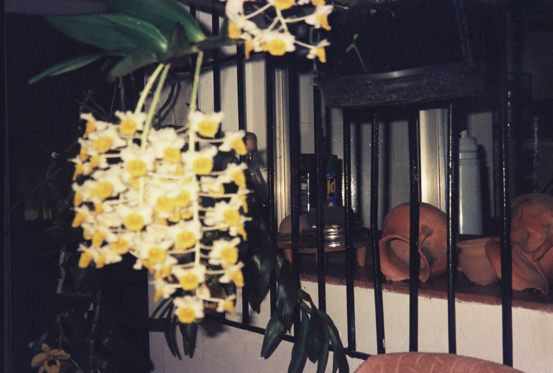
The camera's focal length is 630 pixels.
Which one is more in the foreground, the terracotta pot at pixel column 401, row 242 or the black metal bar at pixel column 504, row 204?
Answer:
black metal bar
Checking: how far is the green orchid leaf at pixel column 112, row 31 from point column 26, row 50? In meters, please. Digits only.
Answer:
0.96
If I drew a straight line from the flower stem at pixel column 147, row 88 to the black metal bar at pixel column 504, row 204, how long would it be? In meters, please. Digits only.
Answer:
0.78
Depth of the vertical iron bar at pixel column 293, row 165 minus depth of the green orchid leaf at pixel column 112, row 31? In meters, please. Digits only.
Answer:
0.68
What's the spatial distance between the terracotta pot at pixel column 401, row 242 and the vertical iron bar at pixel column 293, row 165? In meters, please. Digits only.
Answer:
0.31
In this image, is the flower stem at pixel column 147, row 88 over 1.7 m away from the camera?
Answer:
no
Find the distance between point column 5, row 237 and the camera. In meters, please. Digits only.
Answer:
1.62
